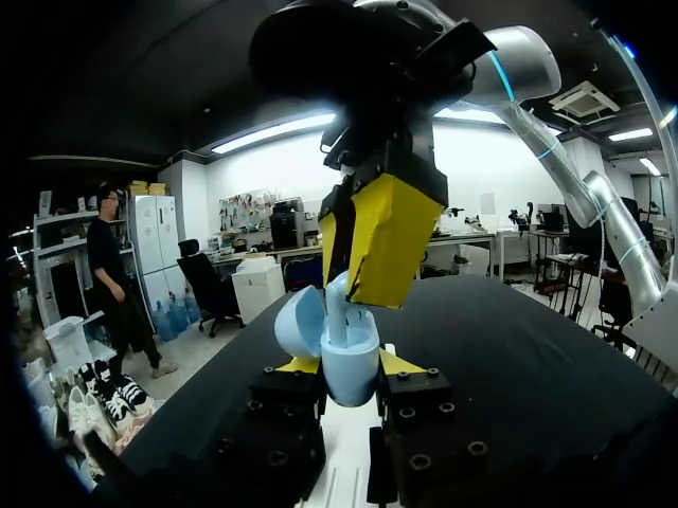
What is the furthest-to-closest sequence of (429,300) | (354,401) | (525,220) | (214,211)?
(214,211), (525,220), (429,300), (354,401)

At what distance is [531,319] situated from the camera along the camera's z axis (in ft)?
1.090

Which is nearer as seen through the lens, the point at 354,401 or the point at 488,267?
the point at 354,401

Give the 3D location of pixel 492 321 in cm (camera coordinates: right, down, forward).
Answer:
(26.7, 10.7, 36.7)

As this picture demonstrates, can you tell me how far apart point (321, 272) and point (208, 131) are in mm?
2972

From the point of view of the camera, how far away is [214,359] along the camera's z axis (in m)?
0.334

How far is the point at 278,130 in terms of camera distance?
2550 mm

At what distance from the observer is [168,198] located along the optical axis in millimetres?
2416

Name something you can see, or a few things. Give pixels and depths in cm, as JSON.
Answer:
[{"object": "pale blue earbud case", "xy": [350, 379], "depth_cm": 8.3}]

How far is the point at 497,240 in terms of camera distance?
2.555 m

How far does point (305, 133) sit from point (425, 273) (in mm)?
2738

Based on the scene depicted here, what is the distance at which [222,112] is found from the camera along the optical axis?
2.435m

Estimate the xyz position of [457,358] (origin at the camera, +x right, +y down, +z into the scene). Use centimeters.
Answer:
(15.1, 13.6, 28.6)

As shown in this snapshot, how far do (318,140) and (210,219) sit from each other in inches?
89.63

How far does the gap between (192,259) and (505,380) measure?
240.1cm

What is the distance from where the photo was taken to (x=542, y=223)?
2372 millimetres

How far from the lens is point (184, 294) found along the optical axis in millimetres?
2435

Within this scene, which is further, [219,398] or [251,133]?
[251,133]
